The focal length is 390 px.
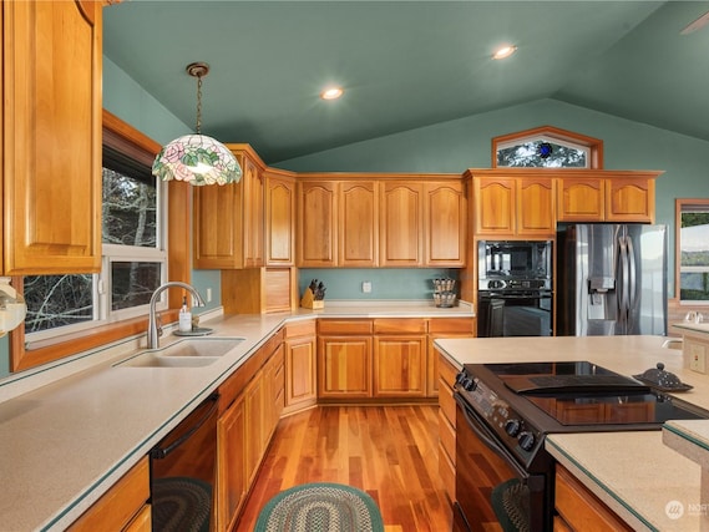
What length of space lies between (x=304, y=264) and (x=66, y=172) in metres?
2.84

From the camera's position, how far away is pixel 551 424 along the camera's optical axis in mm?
1050

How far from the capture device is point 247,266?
3.07 metres

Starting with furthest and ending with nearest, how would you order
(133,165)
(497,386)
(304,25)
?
(133,165)
(304,25)
(497,386)

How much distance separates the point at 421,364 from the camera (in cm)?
358

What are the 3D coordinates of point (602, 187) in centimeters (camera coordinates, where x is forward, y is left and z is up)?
(372, -240, 76)

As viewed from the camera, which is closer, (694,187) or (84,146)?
(84,146)

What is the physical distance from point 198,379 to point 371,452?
1643mm

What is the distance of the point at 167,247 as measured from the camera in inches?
110

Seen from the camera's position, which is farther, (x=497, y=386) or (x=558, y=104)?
(x=558, y=104)

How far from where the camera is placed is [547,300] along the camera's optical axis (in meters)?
3.61

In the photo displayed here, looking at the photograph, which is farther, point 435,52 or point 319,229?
point 319,229

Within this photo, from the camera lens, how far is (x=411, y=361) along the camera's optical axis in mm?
3582

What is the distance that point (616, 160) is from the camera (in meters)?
4.29

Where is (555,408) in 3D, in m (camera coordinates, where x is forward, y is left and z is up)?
(1.17, -0.61, -0.43)

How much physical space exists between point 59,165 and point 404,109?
3.02 metres

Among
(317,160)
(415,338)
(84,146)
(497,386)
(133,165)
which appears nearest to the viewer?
(84,146)

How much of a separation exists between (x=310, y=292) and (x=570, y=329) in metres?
2.48

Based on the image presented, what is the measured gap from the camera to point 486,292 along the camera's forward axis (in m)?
3.61

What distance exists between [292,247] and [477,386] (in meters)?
2.63

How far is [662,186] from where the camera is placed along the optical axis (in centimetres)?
425

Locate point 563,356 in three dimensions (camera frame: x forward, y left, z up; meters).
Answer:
(1.83, -0.99, -0.43)

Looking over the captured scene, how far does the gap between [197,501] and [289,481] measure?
43.8 inches
